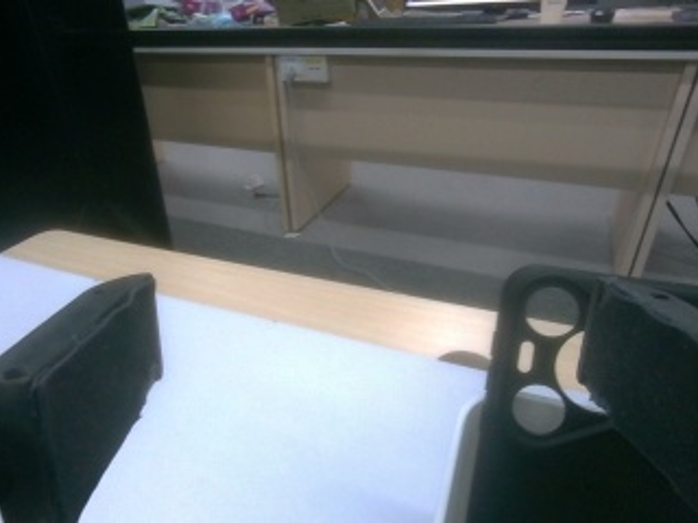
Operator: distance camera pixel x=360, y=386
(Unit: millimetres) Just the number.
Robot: 323
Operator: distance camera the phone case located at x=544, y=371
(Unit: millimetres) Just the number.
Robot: 175
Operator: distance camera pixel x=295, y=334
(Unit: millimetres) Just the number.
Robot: 371
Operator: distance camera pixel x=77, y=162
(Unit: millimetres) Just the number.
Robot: 1389
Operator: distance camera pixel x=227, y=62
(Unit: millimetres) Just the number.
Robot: 1638
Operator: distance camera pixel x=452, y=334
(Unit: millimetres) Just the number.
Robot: 394
